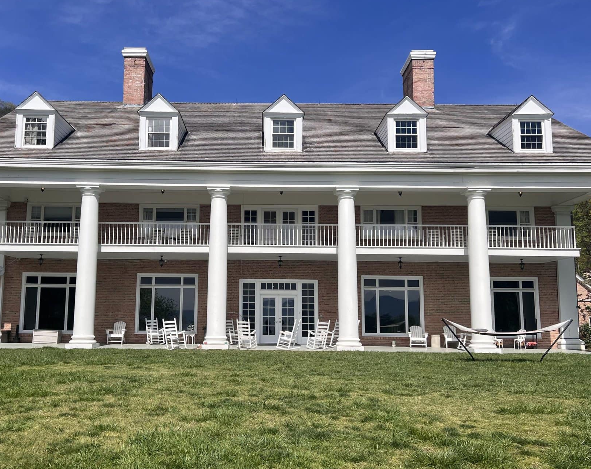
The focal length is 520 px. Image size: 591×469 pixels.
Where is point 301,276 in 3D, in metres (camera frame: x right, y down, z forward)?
(0.22, 1.71, 21.02)

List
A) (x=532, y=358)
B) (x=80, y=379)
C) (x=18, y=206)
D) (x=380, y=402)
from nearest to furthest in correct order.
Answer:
(x=380, y=402) < (x=80, y=379) < (x=532, y=358) < (x=18, y=206)

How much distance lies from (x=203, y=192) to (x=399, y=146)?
773 cm

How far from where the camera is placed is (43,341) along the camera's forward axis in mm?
19210

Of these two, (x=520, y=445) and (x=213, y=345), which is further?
(x=213, y=345)

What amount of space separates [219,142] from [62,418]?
14.8m

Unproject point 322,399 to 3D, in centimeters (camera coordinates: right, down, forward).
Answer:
(39, 243, 768)

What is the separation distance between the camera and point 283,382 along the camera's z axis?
926 cm

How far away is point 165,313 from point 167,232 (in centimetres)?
324

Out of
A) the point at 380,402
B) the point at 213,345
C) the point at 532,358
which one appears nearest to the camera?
the point at 380,402

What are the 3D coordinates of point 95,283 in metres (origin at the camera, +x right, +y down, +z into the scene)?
(-6.89, 1.70, 17.76)

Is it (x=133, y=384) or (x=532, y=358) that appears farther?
(x=532, y=358)

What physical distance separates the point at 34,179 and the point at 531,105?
18206mm

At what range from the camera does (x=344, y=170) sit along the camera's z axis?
60.9ft

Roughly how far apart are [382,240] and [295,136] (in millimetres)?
5311

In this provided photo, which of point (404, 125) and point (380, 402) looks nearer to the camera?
point (380, 402)

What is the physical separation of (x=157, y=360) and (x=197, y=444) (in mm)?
7776

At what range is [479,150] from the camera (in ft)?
64.8

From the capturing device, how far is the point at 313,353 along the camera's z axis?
1579 centimetres

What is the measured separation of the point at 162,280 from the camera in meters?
20.8

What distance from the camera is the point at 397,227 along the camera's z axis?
21.0 m

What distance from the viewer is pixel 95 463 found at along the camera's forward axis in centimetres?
461

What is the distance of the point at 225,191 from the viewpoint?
18.4 metres
